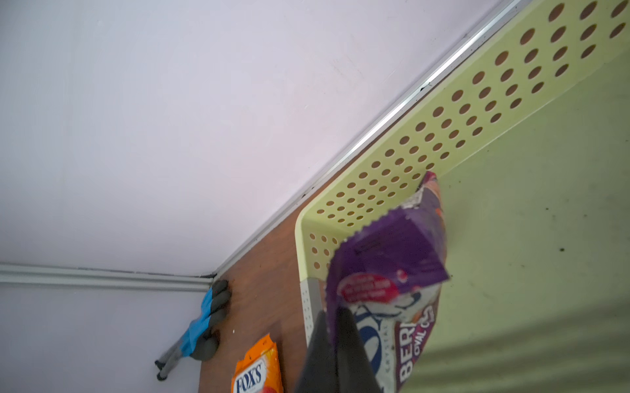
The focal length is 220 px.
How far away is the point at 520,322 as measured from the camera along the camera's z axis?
153mm

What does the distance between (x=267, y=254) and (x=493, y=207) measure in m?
0.369

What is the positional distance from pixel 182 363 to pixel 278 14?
692mm

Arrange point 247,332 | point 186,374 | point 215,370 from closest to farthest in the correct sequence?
point 247,332, point 215,370, point 186,374

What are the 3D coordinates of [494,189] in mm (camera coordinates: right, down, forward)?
(147, -6, 188)

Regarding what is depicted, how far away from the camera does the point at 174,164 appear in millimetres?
326

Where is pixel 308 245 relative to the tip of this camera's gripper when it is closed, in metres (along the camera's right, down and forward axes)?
(-0.013, -0.005, 0.131)

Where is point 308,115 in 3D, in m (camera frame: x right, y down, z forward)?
(-0.018, -0.107, 0.306)

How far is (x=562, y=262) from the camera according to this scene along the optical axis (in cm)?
14.7

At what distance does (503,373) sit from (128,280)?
0.706 metres

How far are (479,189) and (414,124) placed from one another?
0.083m

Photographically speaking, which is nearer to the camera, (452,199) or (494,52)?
(494,52)

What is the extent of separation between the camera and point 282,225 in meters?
0.431

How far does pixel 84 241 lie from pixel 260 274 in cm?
34.0

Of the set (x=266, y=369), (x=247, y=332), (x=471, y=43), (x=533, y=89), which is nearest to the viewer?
(x=533, y=89)

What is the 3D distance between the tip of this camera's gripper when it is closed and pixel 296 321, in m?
0.256

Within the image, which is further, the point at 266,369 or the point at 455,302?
the point at 266,369

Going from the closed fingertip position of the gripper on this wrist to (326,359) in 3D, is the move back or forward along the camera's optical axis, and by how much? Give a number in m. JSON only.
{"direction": "back", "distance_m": 0.027}

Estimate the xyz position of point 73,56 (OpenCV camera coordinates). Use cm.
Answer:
(-23.3, -12.4, 20.8)

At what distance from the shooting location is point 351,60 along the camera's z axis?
25.9cm

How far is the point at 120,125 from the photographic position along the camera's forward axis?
26.7 cm

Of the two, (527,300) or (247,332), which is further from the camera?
(247,332)

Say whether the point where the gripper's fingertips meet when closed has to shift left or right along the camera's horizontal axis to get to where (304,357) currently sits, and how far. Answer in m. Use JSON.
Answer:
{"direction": "left", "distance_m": 0.024}

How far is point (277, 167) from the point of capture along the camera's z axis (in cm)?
36.9

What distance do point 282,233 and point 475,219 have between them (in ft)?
1.036

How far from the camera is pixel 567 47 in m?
0.150

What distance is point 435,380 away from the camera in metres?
0.178
